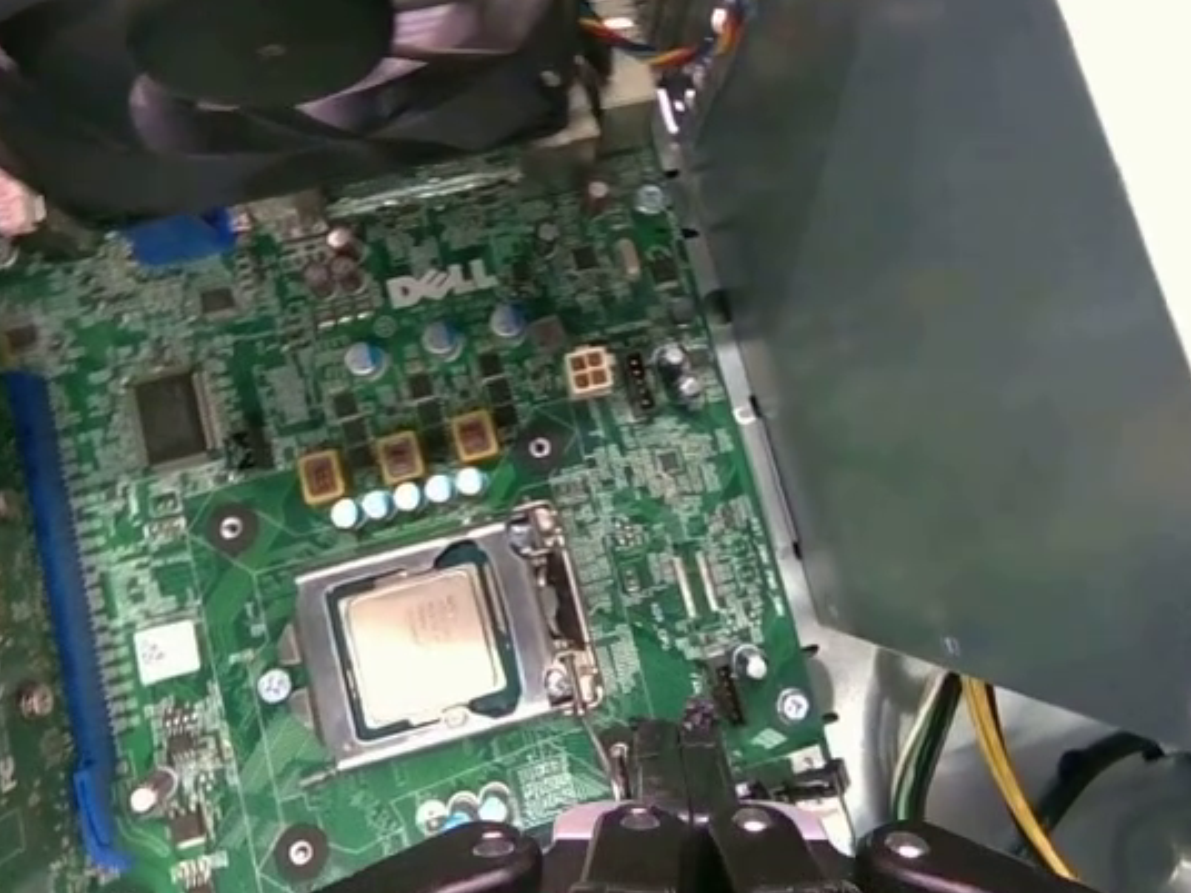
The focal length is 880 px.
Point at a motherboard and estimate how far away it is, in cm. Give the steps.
Position in the image: (394, 509)
Opposite edges: (11, 609), (745, 453)
Apparent span = √((745 − 11)² + (609 − 453)²) = 750 px
Actual span ≈ 16.6 cm
Depth = focal length × actual span / apparent span = 880 × 16.6 / 750 = 19.5 cm
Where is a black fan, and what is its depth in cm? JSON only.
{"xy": [163, 29], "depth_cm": 11.6}
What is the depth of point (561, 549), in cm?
21.2
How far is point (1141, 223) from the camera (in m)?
0.087
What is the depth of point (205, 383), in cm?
21.1
